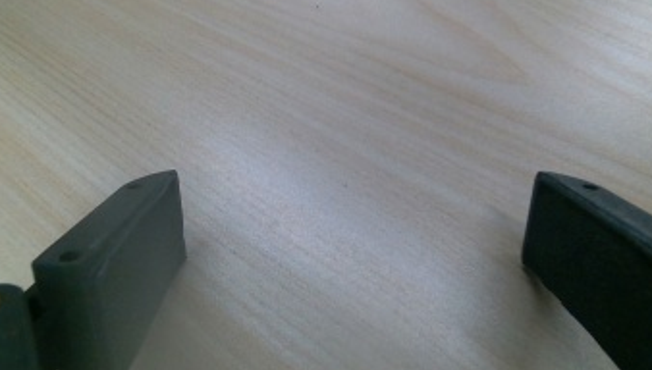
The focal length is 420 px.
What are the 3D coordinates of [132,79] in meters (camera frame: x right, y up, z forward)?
(-0.059, 0.032, 0.125)

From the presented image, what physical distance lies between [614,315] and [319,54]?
101 millimetres

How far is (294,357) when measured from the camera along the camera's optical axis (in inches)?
3.64

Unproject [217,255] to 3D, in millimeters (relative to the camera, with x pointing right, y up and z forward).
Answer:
(-27, -17, 102)

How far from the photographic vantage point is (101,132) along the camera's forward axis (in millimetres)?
117

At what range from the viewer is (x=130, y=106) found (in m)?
0.12

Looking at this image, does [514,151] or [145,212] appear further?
[514,151]

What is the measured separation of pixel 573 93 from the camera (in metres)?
0.13

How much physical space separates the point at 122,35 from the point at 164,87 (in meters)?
0.03

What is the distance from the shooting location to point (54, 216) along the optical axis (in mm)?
106

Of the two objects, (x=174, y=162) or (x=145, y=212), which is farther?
(x=174, y=162)

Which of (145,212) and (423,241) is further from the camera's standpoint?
(423,241)

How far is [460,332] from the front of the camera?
0.10 meters

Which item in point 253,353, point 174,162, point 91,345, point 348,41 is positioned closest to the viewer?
point 91,345

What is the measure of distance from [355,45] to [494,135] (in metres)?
0.05

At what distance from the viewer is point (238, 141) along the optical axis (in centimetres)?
11.6

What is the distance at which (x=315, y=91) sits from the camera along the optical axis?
12.5cm

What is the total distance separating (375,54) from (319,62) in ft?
0.06

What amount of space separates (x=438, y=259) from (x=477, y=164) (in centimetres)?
3.0

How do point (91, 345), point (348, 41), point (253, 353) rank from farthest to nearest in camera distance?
point (348, 41) > point (253, 353) > point (91, 345)

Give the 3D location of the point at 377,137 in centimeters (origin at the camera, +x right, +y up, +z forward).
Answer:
(1.4, 1.3, 11.8)

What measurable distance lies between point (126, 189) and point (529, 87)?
11.4 centimetres

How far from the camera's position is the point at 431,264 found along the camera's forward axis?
102 mm
